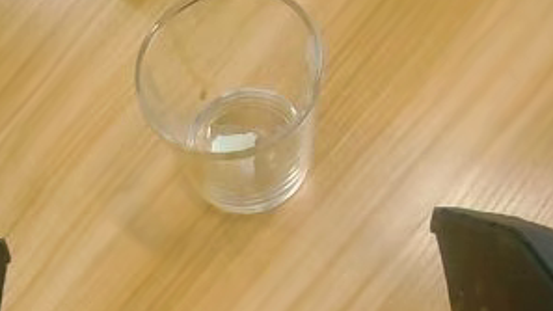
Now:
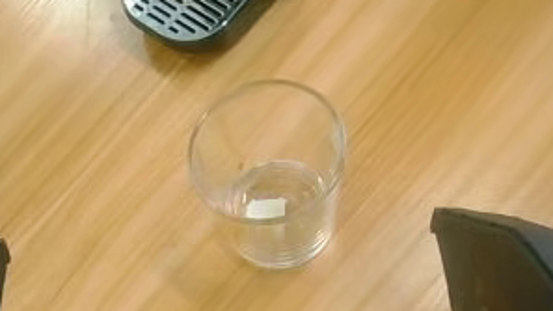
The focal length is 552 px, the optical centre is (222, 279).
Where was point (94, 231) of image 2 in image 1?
[39, 174]
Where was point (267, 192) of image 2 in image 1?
[234, 126]
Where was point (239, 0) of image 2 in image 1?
out of view
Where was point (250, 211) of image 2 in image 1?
[215, 146]
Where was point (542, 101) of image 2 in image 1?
[544, 18]
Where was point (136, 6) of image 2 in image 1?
out of view
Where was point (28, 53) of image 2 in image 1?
out of view
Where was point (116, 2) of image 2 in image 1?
out of view
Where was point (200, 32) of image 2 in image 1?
out of view
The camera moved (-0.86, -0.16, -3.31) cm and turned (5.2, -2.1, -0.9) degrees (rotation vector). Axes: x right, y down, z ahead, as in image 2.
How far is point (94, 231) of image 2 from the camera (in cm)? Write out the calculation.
Match in image 1: (39, 174)
Lens distortion: small
Without the rotation = (39, 174) rotated by (-5.2, 2.1, 0.9) degrees = (65, 223)
Parallax in x = 65 - 94 = -29 px
Pixels from centre = 65 - 222 = -157 px
Depth = (focal length * move right - pixels from centre * move ahead) / parallax = (552 * (-0.86) - (-157) * (-3.31)) / (-29) = (-474.72 - 519.67) / (-29) = -994.39 / (-29) = 34.3 cm
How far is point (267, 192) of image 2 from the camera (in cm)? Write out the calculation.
Match in image 1: (234, 126)
Lens distortion: small
Without the rotation = (234, 126) rotated by (-5.2, 2.1, 0.9) degrees = (256, 179)
Parallax in y = 179 - 192 = -13 px
Pixels from centre = 179 - 279 = -100 px
Depth = (focal length * move down - pixels from centre * move ahead) / parallax = (552 * (-0.16) - (-100) * (-3.31)) / (-13) = (-88.32 - 331) / (-13) = -419.32 / (-13) = 32.3 cm
